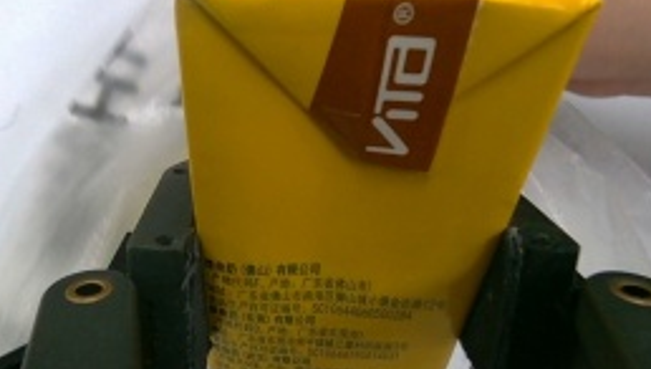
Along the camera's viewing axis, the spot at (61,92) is 23.8 centimeters out.
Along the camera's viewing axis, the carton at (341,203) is 7.4 centimeters out.
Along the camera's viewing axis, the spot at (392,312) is 8.7 centimeters out.
